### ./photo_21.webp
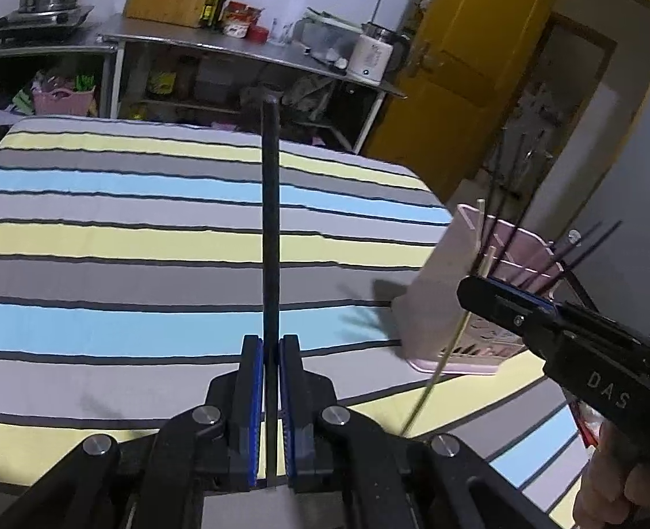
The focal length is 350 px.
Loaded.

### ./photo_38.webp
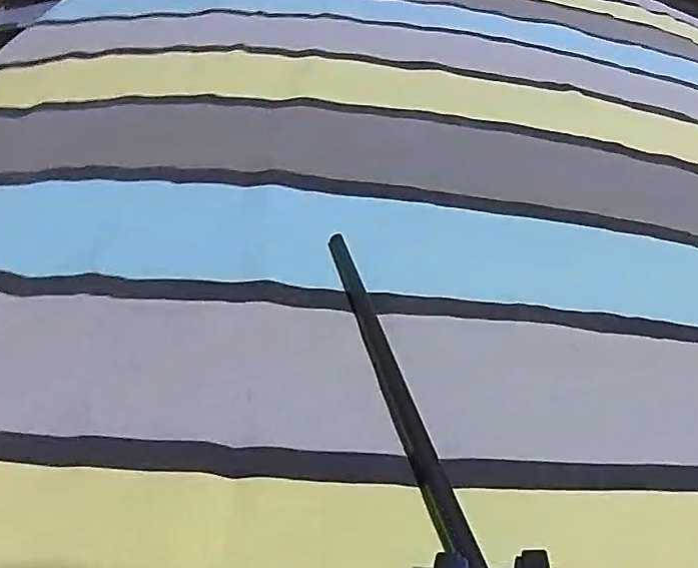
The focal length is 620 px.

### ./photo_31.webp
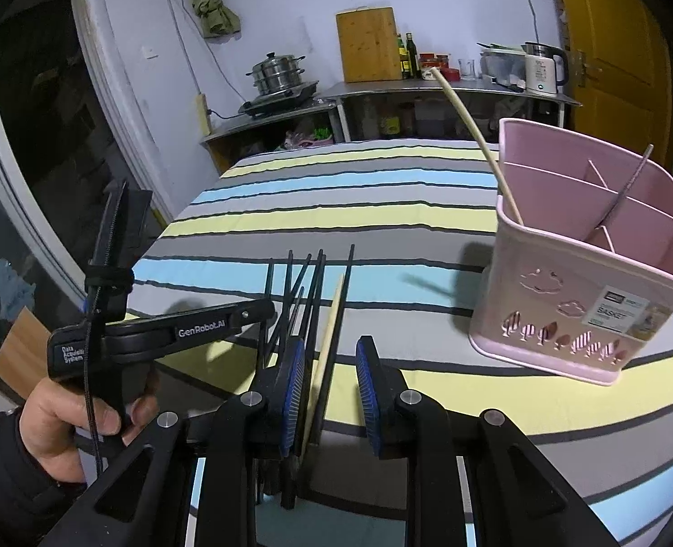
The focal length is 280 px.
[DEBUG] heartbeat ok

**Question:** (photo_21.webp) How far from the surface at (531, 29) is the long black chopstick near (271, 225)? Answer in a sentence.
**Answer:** The long black chopstick near (271, 225) and the surface at (531, 29) sit about 213.7 cm from each other.

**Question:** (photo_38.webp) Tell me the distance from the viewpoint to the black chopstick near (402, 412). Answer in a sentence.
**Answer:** The black chopstick near (402, 412) has a depth from the camera of 14.7 cm.

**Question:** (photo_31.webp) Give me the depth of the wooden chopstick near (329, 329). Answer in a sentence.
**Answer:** The distance from the camera to the wooden chopstick near (329, 329) is 22.3 cm.

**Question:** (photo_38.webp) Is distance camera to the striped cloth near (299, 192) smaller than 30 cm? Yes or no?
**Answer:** Yes

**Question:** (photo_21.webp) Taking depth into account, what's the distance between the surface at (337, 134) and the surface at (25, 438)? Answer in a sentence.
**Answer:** The direct distance between the surface at (337, 134) and the surface at (25, 438) works out to 165.1 cm.

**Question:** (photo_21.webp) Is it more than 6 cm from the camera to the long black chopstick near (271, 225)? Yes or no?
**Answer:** Yes

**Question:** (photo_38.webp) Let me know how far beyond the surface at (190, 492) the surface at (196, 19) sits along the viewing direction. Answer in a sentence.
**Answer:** With the surface at (190, 492) set to zero depth, the surface at (196, 19) sits at 17.9 cm.

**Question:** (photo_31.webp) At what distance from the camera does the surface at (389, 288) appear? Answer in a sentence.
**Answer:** From the lens, the surface at (389, 288) is about 23.9 cm away.

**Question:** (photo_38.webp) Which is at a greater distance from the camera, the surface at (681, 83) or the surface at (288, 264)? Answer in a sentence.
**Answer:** Of the surface at (681, 83) and the surface at (288, 264), the more remote from the camera is the surface at (681, 83).

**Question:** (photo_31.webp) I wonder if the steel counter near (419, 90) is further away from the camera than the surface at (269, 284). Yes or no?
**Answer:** Yes

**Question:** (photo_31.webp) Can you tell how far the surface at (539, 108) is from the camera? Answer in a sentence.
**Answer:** The depth of the surface at (539, 108) is 99.4 cm.

